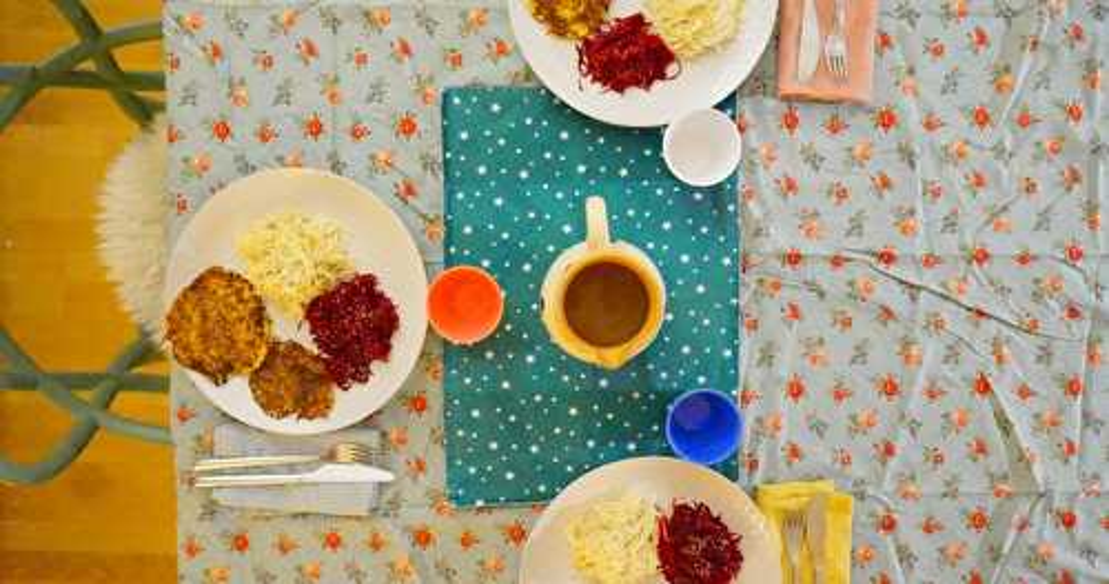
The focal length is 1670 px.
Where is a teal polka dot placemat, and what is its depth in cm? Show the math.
Pixel: (520, 238)
Edges: (568, 482), (573, 114)
Span in pixels = √((573 - 568)² + (482 - 114)²) = 368 px
Physical span ≈ 39.0 cm
Distance from the camera = focal length × physical span / span in pixels = 1670 × 39.0 / 368 = 177.0 cm
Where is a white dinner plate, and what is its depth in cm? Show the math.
Pixel: (364, 252)
Edges: (240, 180), (391, 396)
Span in pixels = √((391 - 240)² + (396 - 180)²) = 264 px
Physical span ≈ 27.1 cm
Distance from the camera = focal length × physical span / span in pixels = 1670 × 27.1 / 264 = 171.4 cm
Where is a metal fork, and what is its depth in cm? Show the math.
Pixel: (280, 460)
Edges: (194, 467), (373, 451)
Span in pixels = √((373 - 194)² + (467 - 451)²) = 180 px
Physical span ≈ 18.7 cm
Distance from the camera = focal length × physical span / span in pixels = 1670 × 18.7 / 180 = 173.5 cm
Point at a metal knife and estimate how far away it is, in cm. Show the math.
Pixel: (302, 478)
Edges: (196, 482), (391, 474)
Span in pixels = √((391 - 196)² + (482 - 474)²) = 195 px
Physical span ≈ 20.3 cm
Distance from the camera = focal length × physical span / span in pixels = 1670 × 20.3 / 195 = 173.9 cm
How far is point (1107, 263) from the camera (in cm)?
180.1
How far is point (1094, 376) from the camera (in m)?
1.80
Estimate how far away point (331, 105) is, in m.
1.76
